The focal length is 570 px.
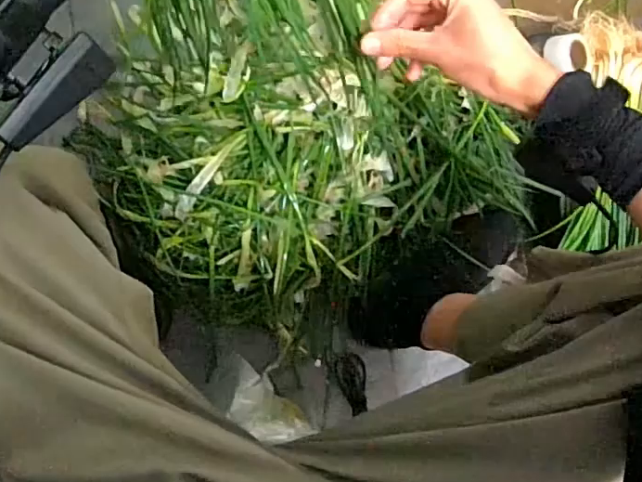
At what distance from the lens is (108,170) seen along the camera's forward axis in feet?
2.401

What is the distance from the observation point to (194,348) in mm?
807

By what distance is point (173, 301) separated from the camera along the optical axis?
76.5 cm

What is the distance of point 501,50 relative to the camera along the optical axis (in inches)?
13.76

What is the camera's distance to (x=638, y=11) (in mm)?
873

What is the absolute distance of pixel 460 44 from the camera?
366 mm

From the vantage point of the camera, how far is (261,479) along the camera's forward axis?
1.208ft
